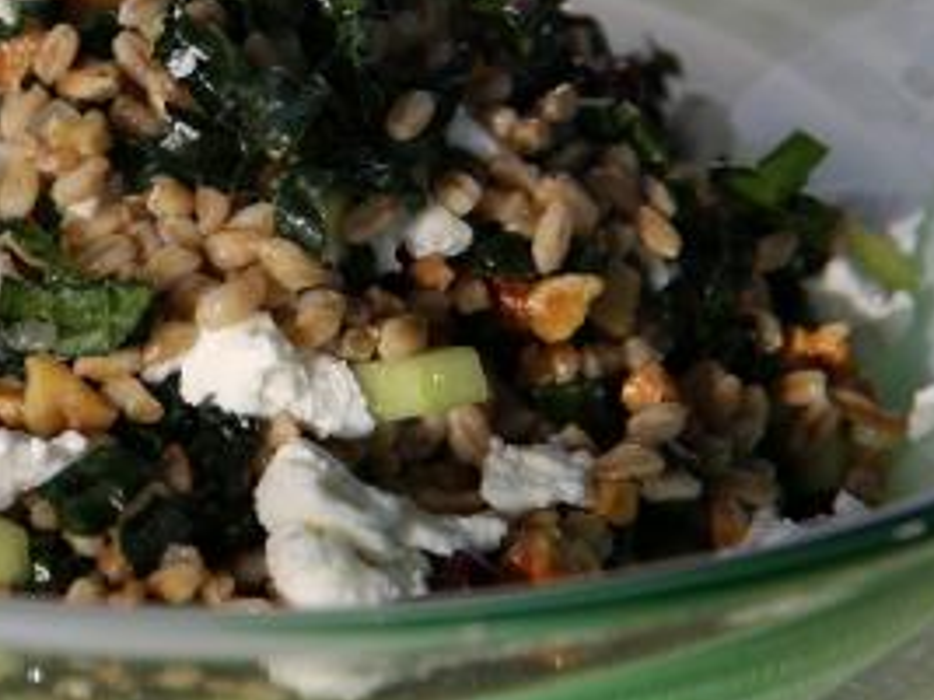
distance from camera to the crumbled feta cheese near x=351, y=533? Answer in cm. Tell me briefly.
The crumbled feta cheese near x=351, y=533 sits about 46.7 centimetres away.
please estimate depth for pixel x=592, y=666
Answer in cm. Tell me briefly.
Close to 41.9 centimetres.
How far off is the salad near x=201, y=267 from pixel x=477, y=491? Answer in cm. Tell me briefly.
Close to 4.1 centimetres.
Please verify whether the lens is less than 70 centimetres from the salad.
Yes
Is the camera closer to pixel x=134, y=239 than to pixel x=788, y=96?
Yes
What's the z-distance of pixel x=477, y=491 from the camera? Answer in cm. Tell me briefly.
49.1 centimetres or so.
